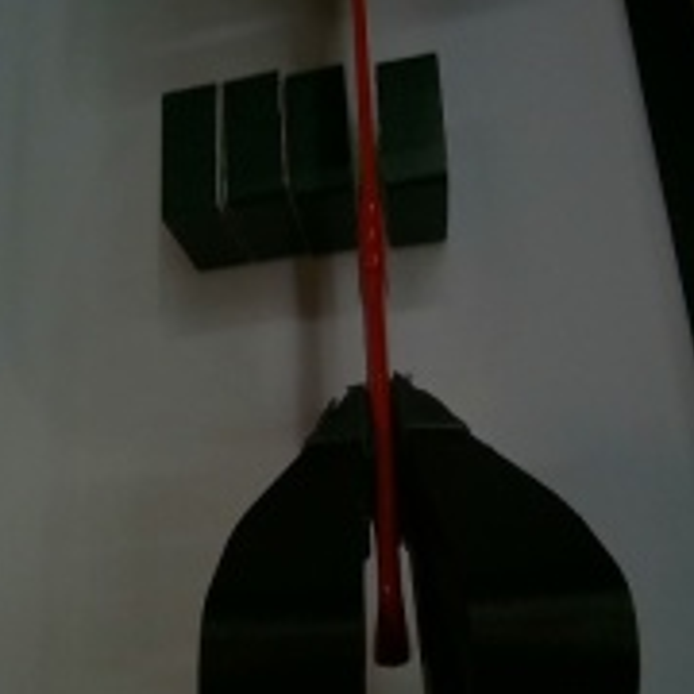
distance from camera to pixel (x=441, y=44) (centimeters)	26
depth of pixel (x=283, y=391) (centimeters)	23
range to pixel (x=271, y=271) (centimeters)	25
